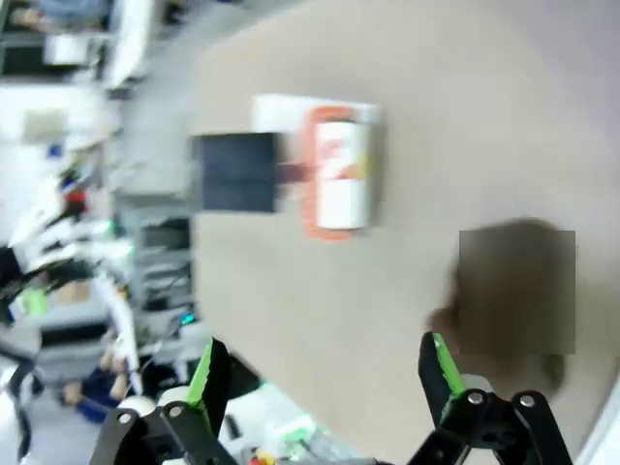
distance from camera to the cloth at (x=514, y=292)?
about 0.259 m

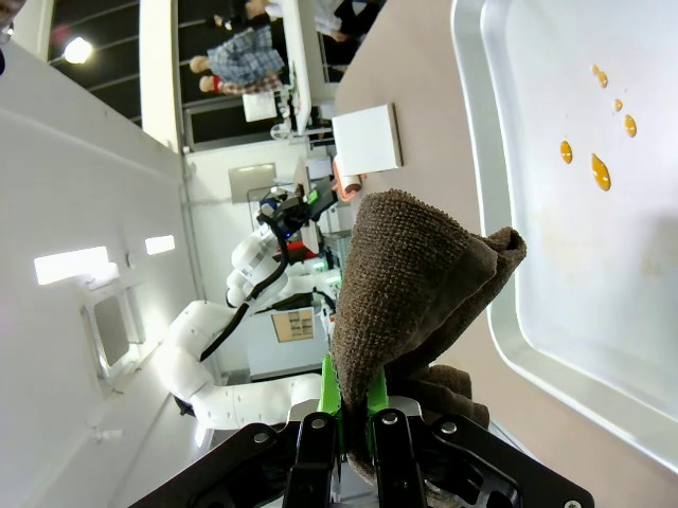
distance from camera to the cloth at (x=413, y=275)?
about 0.115 m

